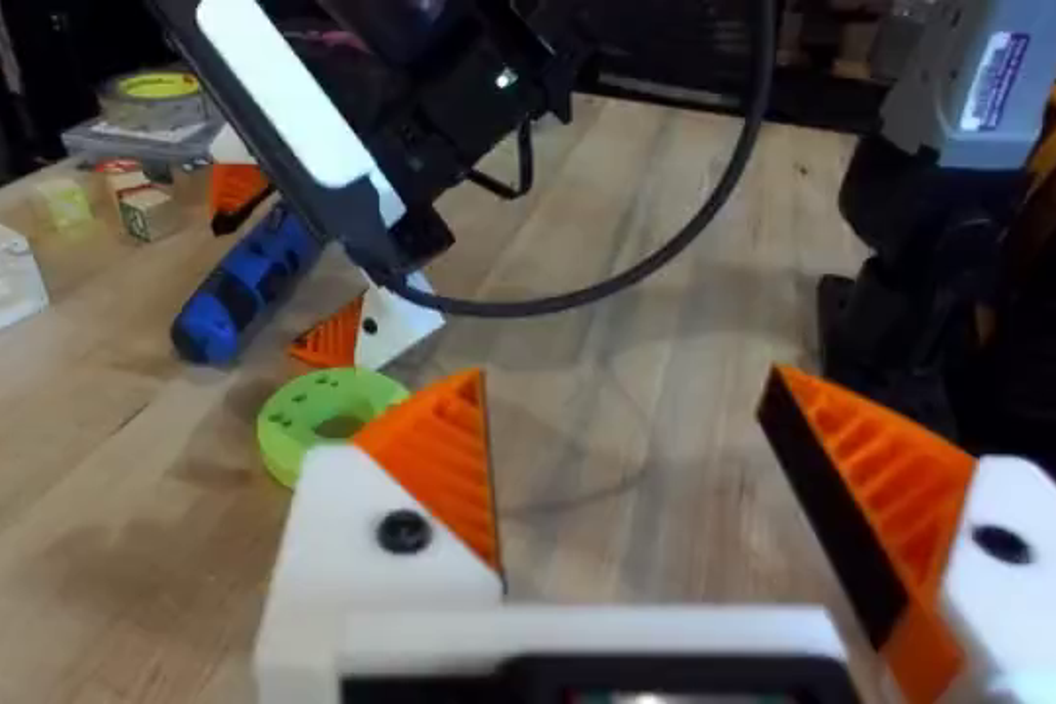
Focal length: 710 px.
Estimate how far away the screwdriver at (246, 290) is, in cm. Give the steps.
Physical size ≈ 4.4 cm
Endpoints: (217, 266), (270, 310)
Size in the image = √((270 − 217)² + (310 − 266)²) = 69 px
Distance from the camera = focal length × physical size ÷ size in the image = 710 × 4.4 ÷ 69 = 45.3 cm
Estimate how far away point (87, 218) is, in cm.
59.6
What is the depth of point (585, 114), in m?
0.87
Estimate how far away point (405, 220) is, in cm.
39.5
